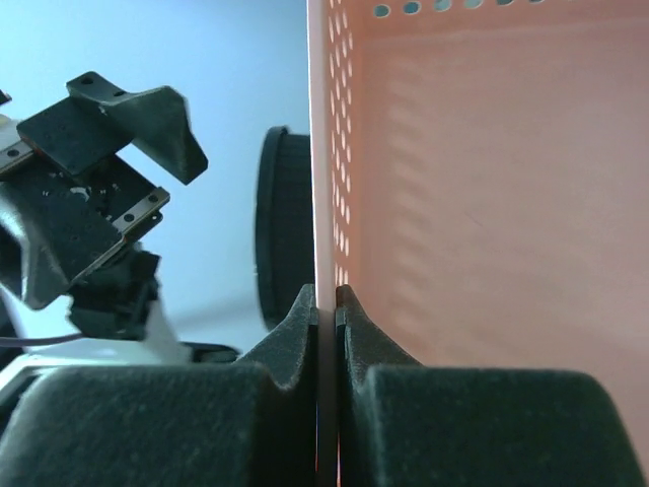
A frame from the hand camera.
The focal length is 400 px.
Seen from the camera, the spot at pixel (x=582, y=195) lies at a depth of 20.1 cm.
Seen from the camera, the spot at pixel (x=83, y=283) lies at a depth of 33.4 cm.
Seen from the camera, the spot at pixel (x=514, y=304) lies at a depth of 20.3 cm.
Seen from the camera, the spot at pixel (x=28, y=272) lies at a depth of 19.9 cm.
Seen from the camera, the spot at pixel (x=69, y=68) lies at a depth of 63.6 cm.
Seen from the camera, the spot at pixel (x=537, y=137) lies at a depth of 20.6 cm.
